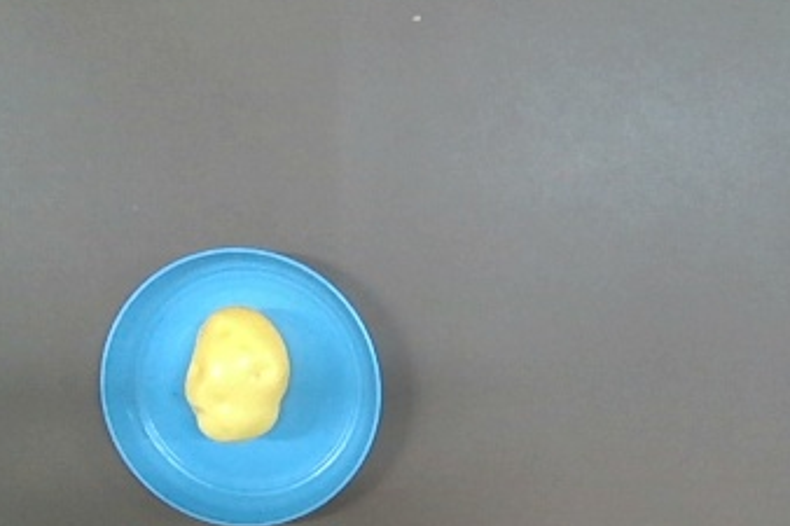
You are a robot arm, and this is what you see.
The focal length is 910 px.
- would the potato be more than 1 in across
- yes
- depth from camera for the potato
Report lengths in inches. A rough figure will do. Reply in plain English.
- The potato appears at a camera distance of 23 in.
